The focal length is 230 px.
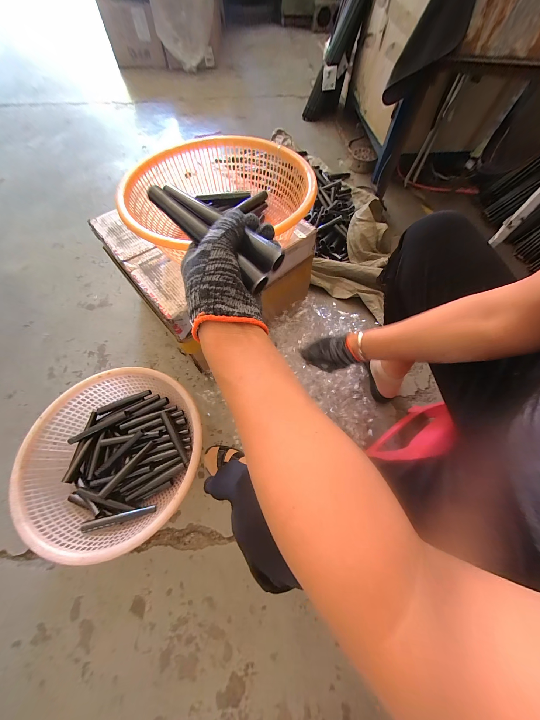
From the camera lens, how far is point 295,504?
129 mm

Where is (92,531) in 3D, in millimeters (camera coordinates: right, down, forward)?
(-396, 382, 513)

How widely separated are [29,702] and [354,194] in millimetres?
1825

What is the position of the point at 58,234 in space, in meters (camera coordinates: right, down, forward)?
(-0.936, -0.558, 1.019)

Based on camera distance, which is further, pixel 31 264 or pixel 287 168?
pixel 31 264

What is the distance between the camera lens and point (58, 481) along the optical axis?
56.5cm

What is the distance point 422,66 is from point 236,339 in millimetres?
1150

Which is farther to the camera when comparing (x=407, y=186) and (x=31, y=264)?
(x=407, y=186)

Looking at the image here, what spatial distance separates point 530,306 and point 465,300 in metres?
0.079

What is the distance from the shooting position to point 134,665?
46.1 cm

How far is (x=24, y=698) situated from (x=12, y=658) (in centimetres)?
7.1

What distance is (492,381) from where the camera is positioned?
0.345 meters

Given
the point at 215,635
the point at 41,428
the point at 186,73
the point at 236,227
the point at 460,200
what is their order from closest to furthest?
the point at 236,227 → the point at 215,635 → the point at 41,428 → the point at 460,200 → the point at 186,73

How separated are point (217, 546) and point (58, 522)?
0.356 m

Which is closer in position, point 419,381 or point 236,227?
point 236,227

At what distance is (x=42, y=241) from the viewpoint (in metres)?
0.986

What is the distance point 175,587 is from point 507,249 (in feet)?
5.385

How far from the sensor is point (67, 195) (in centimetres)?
113.7

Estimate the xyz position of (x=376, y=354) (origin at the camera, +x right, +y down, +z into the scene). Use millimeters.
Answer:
(200, -11, 433)

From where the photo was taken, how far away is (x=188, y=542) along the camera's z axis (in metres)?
0.561

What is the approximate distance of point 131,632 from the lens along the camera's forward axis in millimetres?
483

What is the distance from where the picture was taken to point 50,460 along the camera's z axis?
22.49 inches

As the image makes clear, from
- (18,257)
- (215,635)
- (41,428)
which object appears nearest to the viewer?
(215,635)
